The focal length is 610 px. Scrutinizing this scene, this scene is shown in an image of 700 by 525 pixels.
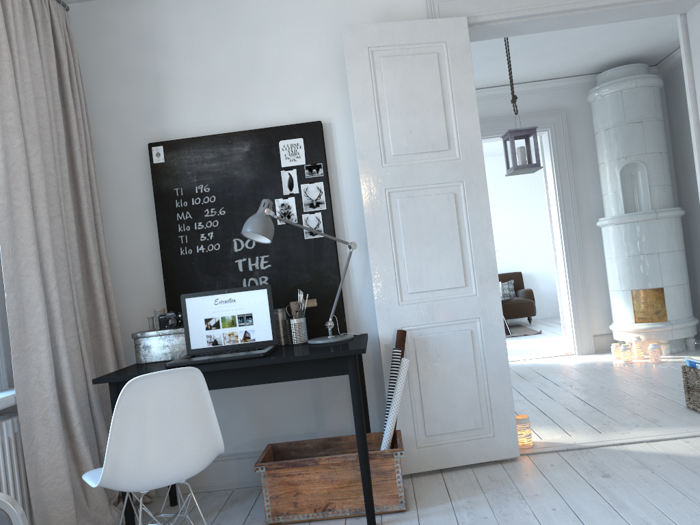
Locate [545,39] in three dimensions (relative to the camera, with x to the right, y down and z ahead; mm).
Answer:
(1610, -1926, 4981)

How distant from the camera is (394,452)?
2.65 meters

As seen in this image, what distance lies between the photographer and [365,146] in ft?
10.2

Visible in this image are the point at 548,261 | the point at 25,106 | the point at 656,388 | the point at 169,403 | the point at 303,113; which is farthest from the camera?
the point at 548,261

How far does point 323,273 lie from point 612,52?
3.97m

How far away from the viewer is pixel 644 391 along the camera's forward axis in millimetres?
4336

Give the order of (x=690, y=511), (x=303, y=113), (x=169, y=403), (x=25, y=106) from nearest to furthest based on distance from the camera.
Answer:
(x=169, y=403)
(x=690, y=511)
(x=25, y=106)
(x=303, y=113)

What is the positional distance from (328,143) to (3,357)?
6.15 feet

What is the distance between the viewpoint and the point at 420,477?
3097mm

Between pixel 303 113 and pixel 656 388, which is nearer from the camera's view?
pixel 303 113

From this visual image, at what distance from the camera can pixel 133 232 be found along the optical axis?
3337 millimetres

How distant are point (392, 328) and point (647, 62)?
181 inches

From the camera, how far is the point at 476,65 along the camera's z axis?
5.43 metres

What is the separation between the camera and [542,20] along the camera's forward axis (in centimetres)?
328

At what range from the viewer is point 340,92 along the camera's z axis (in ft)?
10.8

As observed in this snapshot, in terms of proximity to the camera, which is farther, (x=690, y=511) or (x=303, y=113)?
(x=303, y=113)

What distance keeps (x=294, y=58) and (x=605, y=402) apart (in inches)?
119

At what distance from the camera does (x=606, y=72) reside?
5816 mm

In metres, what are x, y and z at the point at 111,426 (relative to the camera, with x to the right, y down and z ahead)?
(-0.78, 0.50, 1.97)

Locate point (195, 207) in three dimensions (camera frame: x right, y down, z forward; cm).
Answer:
(-83, -36, 327)

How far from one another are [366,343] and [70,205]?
159 centimetres

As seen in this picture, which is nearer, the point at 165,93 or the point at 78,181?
the point at 78,181

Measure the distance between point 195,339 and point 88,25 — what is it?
188cm
